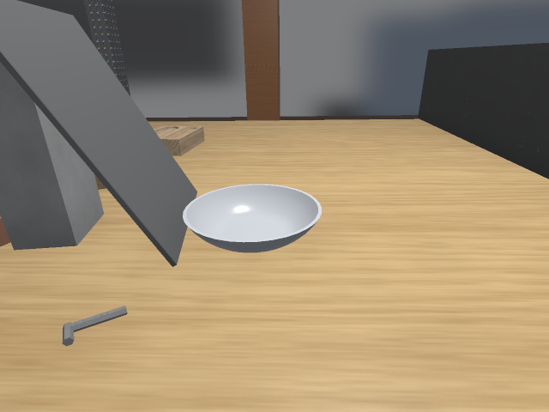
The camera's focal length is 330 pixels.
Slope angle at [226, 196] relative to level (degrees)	55°
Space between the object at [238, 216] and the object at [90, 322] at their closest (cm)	7cm
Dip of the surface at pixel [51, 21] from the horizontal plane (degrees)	63°
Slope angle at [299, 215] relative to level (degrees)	42°
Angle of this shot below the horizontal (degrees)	24°
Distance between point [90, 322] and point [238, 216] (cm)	16cm
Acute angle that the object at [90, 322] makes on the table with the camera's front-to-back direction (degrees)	61°
